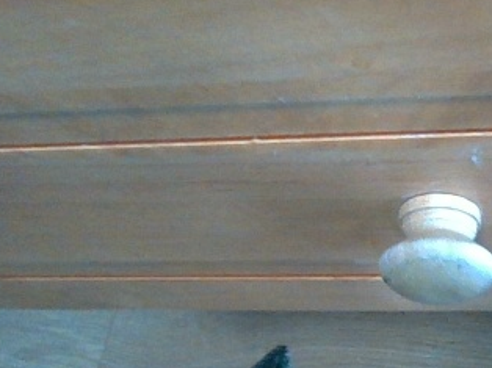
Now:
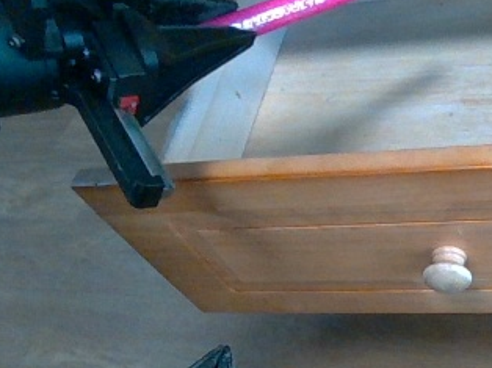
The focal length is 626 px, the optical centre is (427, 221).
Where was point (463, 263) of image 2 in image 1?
[474, 237]
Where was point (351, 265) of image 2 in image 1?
[214, 233]
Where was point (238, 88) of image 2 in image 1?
out of view
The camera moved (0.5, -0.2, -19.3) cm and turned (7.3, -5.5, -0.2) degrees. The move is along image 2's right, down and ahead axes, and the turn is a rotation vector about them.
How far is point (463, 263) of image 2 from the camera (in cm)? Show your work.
In image 1: (474, 237)
Lens distortion: small
With the camera's turn undone = (474, 237) rotated by (-7.3, 5.5, 0.2) degrees = (536, 319)
Disparity in x = 536 − 463 = 73 px
Pixels from centre = 536 − 427 = 109 px
Depth = (focal length × move right − pixels from centre × move ahead) / disparity = (626 × 0.5 − 109 × (-19.3)) / 73 = (313 − (-2103.7)) / 73 = 2416.7 / 73 = 33.1 cm
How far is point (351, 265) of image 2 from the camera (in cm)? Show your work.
In image 1: (214, 233)
Lens distortion: small
With the camera's turn undone = (214, 233) rotated by (-7.3, 5.5, 0.2) degrees = (277, 311)
Disparity in x = 277 − 351 = -74 px
Pixels from centre = 277 − 427 = -150 px
Depth = (focal length × move right − pixels from centre × move ahead) / disparity = (626 × 0.5 − (-150) × (-19.3)) / (-74) = (313 − 2895) / (-74) = -2582 / (-74) = 34.9 cm
